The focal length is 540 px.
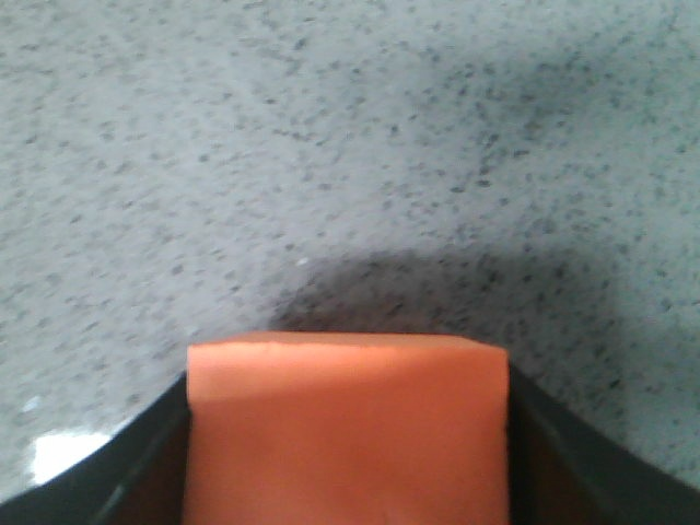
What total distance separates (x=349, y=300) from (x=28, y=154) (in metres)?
0.110

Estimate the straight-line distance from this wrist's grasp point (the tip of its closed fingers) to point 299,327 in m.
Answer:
0.050

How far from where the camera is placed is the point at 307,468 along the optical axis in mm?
94

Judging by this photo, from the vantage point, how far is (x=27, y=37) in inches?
6.86

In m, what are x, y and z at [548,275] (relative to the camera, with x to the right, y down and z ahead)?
(0.061, 0.008, 0.162)

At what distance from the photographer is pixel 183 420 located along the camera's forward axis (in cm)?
9.2

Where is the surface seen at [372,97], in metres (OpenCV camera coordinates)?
(0.008, -0.048, 0.169)

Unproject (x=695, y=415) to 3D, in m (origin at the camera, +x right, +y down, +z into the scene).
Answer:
(0.101, 0.048, 0.157)

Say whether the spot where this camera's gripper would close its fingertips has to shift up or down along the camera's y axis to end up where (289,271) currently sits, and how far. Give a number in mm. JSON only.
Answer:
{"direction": "up", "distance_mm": 25}

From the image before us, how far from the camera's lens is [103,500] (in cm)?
6.8

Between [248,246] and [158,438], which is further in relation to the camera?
[248,246]

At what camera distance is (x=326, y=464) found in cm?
9.5

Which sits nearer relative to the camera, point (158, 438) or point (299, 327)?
point (158, 438)

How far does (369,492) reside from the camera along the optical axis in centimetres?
9.3

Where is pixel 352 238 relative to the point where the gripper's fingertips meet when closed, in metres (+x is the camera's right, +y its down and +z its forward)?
(-0.001, -0.035, 0.048)

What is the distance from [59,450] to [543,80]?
0.184 metres

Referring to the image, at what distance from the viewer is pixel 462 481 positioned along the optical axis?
6.9 centimetres

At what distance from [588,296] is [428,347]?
0.084 m

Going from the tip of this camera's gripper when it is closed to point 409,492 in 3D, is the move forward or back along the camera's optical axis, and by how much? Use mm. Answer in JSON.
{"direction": "back", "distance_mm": 25}

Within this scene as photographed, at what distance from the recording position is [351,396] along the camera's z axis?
0.097 metres

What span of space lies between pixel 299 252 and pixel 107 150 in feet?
0.224

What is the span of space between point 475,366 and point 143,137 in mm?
127

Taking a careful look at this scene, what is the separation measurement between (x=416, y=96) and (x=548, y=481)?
120 mm

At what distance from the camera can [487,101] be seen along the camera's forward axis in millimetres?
168
